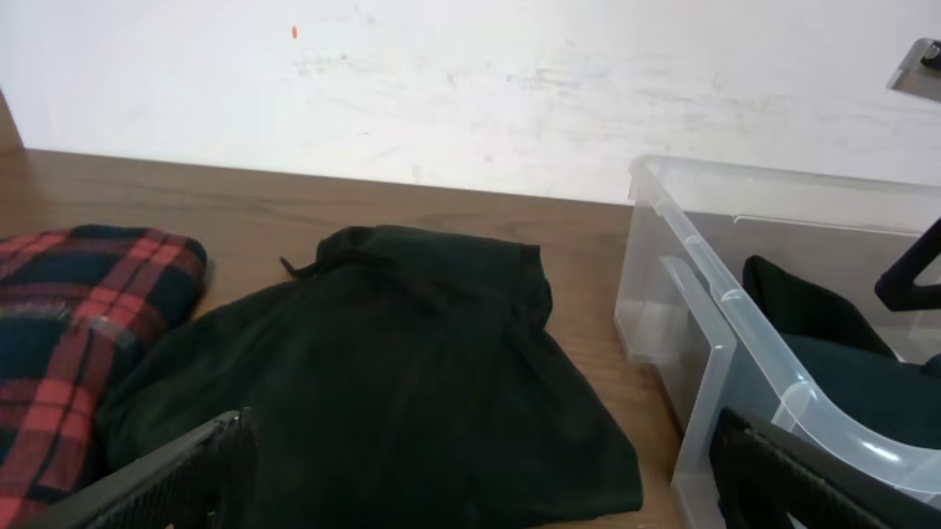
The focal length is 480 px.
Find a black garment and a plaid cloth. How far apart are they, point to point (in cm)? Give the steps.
Black garment: at (435, 425), depth ≈ 25.5 cm
Plaid cloth: at (99, 281), depth ≈ 31.9 cm
Gap in the image plane ≈ 24.4 cm
Depth gap = 31.9 - 25.5 = 6.4 cm
Total distance = √(gap in the image plane² + depth gap²) = √(24.4² + 6.4²) = 25.2 cm
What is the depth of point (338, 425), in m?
0.247
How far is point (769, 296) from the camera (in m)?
0.349
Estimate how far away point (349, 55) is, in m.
0.551
